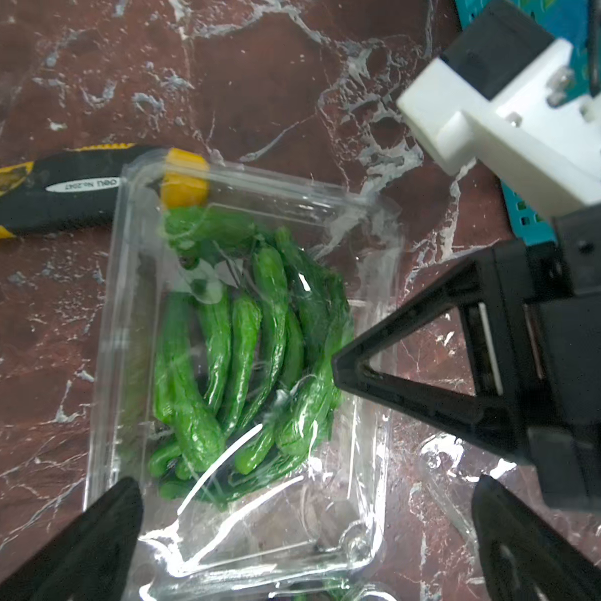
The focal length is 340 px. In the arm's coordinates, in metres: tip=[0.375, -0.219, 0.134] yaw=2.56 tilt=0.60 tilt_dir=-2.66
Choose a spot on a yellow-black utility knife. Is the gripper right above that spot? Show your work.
Yellow-black utility knife: at (8, 200)
Where the gripper would land: (254, 411)
Error right in the picture ≈ -0.113 m
Error up in the picture ≈ 0.097 m
Picture right, in the arm's axes = (cos(yaw), sin(yaw)) = (cos(2.56), sin(2.56)) = (-0.836, 0.549)
Picture up, in the arm's axes = (-sin(yaw), cos(yaw)) = (-0.549, -0.836)
Move = error right × picture right + error up × picture up = -0.113 × (-0.836, 0.549) + 0.097 × (-0.549, -0.836) = (0.041, -0.143) m
Goal = tip + move = (0.375, -0.219) + (0.041, -0.143) = (0.416, -0.362) m
Length of the move = √(0.041² + (-0.143)²) = 0.149 m
Lined up (within 0.02 m)? 0.149 ≥ 0.02, so no
